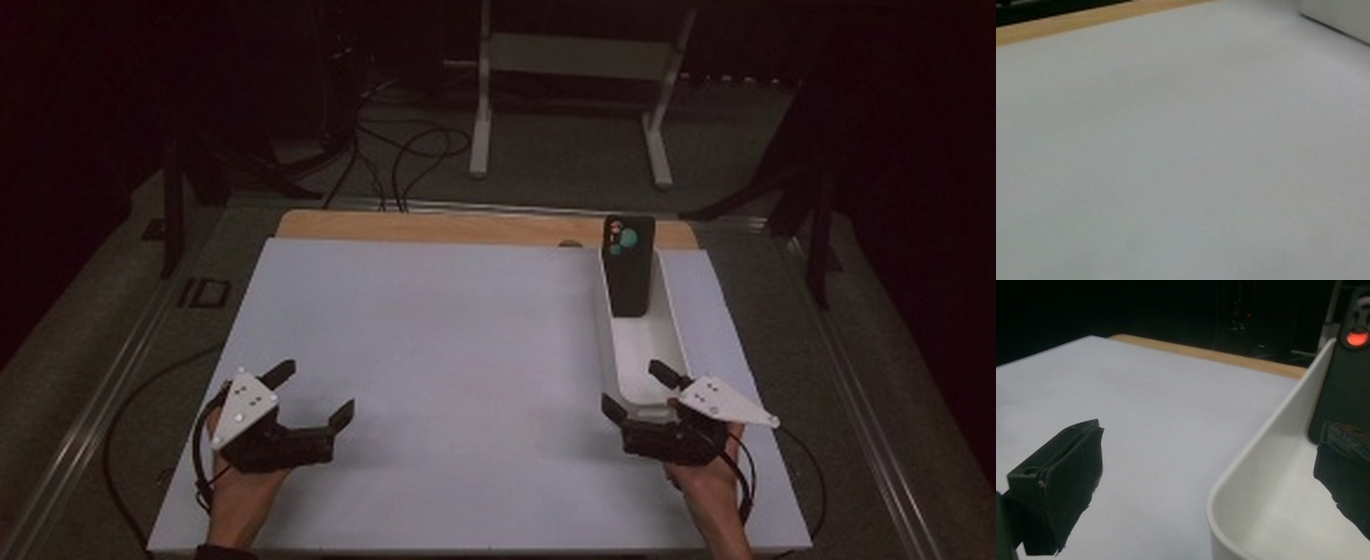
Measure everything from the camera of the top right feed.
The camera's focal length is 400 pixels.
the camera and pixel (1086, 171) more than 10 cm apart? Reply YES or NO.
YES.
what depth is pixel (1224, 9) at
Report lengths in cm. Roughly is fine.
51 cm or so.
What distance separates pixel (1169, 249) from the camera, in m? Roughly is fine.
0.22 m from the camera.
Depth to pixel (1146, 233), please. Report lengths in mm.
227 mm, roughly.
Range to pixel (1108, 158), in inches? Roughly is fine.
Its depth is about 11 in.
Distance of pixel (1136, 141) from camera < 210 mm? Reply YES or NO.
NO.
